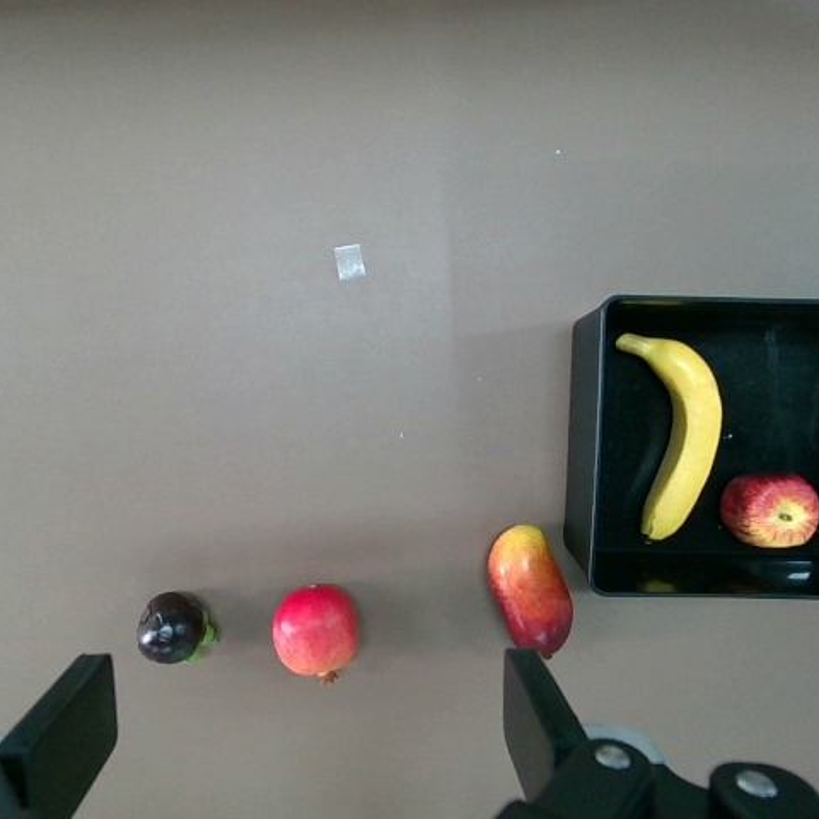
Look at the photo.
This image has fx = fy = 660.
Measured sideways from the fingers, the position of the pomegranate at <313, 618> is 2.7 cm left.
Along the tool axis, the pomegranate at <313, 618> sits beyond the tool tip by 39.6 cm.
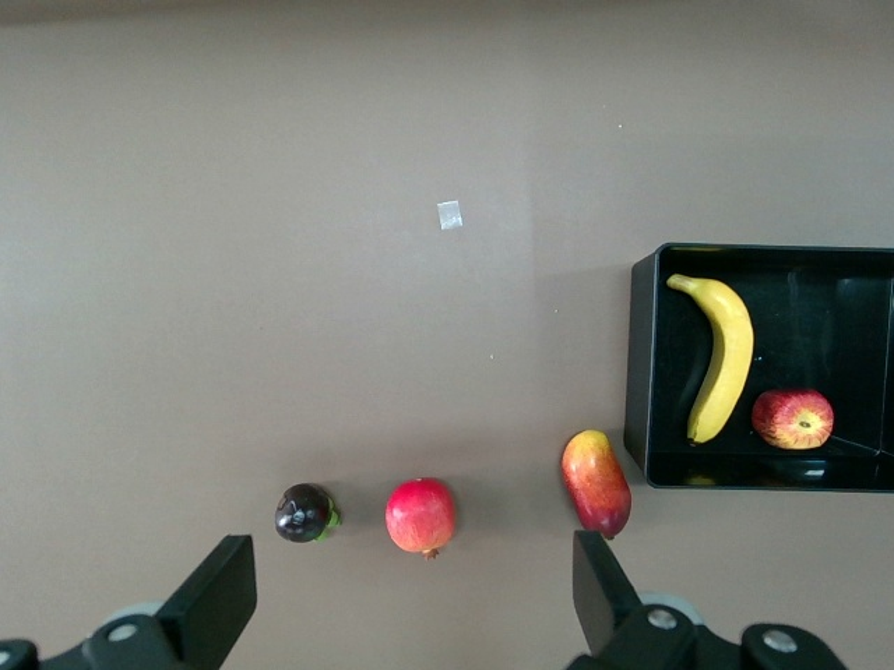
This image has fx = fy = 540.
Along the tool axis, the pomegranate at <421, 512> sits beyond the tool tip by 39.3 cm.
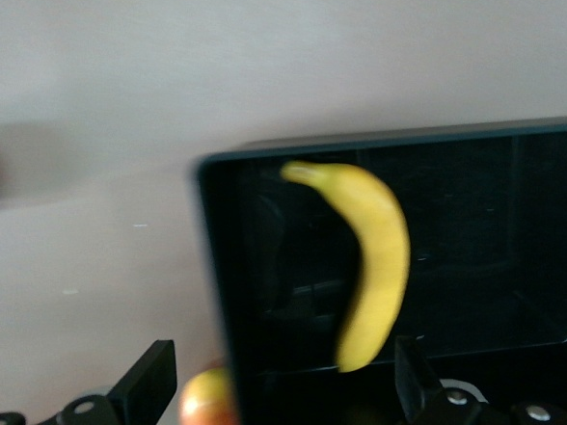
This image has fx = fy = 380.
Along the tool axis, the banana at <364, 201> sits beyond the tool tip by 11.1 cm.
